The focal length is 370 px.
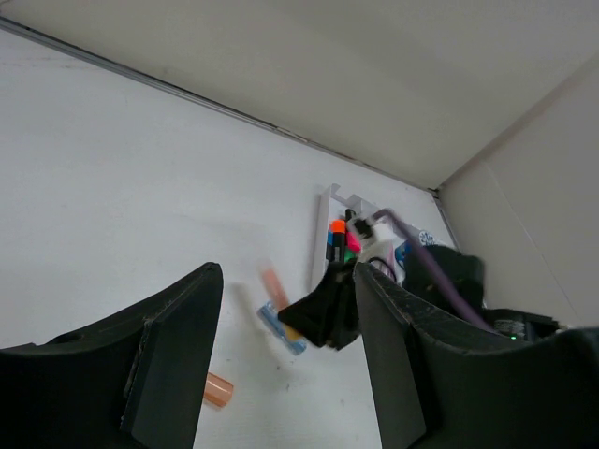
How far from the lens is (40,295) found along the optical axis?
380 mm

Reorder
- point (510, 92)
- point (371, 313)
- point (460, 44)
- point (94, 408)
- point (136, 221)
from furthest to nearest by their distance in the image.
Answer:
point (510, 92) > point (460, 44) > point (136, 221) > point (371, 313) > point (94, 408)

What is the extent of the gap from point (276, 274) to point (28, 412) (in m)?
0.522

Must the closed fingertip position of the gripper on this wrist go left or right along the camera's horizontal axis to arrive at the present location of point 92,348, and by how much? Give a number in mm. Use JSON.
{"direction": "left", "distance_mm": 31}

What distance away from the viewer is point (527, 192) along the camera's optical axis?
0.876m

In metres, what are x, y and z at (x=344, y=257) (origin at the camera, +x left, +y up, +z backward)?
(-0.077, -0.050, -0.658)

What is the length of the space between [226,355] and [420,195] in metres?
0.736

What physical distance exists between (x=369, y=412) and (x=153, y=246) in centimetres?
37.9

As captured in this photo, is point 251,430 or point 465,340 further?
point 251,430

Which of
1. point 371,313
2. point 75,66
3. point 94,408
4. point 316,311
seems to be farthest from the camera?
point 75,66

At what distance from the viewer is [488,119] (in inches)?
35.10

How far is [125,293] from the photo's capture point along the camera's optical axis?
1.406ft

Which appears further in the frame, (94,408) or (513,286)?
(513,286)

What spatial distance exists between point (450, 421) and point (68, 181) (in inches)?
20.75

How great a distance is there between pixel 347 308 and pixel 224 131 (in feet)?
1.482

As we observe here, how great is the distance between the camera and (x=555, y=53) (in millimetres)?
768

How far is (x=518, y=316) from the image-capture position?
34.7 centimetres

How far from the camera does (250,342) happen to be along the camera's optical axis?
1.580 ft

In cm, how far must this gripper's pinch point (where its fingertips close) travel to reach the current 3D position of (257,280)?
40.3

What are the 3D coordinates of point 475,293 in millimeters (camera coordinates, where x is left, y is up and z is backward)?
(-157, -57, -329)

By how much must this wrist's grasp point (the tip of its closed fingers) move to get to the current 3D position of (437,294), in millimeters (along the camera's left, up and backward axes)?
(-121, -38, -160)

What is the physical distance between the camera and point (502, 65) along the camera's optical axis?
30.31 inches

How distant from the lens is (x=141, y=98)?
619 millimetres

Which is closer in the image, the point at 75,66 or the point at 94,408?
the point at 94,408

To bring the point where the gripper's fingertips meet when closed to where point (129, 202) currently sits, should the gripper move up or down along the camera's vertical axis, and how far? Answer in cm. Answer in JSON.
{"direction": "up", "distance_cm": 5.3}

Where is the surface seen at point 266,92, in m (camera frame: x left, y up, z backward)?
(0.072, 0.277, -0.734)
